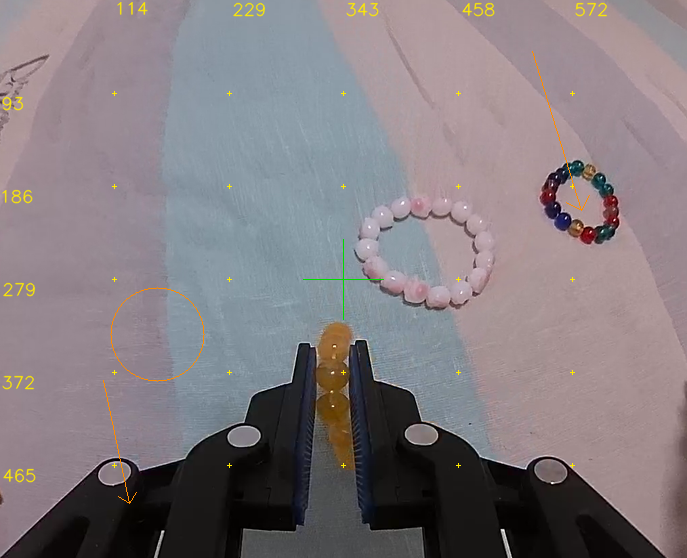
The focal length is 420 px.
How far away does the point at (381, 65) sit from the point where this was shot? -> Roughly 305 mm
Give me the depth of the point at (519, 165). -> Roughly 254 mm
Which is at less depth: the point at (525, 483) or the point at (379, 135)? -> The point at (525, 483)
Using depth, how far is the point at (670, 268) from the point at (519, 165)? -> Roughly 133 mm
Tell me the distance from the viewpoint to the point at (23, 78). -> Roughly 330 mm
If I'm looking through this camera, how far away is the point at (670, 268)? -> Roughly 222 mm
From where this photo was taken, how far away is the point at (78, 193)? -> Roughly 244 mm
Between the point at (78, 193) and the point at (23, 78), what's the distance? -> Roughly 262 mm
